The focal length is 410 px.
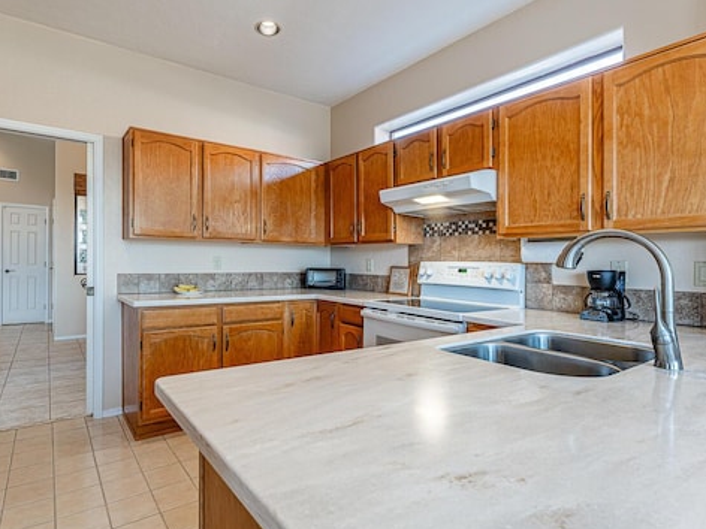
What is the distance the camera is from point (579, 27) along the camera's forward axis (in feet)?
7.85

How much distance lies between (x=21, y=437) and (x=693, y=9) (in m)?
4.33

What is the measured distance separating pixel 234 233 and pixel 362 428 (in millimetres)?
2723

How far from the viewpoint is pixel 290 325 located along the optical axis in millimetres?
3172

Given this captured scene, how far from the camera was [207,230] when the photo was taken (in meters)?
3.06

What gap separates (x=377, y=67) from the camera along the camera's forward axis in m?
3.37

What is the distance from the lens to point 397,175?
3087 millimetres

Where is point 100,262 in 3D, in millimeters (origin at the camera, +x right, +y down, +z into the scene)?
(-1833, -16, 2824)

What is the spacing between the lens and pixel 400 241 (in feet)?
10.5

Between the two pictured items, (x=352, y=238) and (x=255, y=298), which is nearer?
(x=255, y=298)

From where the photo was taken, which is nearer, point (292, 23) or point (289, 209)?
point (292, 23)

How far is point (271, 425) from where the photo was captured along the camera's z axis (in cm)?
71

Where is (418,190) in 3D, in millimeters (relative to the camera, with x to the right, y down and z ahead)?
(408, -483, 2713)

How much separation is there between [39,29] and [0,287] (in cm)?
519

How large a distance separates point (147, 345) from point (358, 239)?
70.4 inches

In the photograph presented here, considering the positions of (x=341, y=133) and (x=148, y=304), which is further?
(x=341, y=133)

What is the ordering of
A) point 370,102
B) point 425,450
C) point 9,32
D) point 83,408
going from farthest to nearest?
point 370,102 > point 83,408 > point 9,32 > point 425,450

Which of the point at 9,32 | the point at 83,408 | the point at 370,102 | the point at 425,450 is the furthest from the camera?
the point at 370,102

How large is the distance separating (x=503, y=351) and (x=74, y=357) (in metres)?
4.67

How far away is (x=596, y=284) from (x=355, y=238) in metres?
1.77

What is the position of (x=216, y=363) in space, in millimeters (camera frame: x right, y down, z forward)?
(-948, 681, 2788)

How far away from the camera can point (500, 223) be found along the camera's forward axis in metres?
2.45

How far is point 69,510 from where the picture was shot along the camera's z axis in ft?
5.95
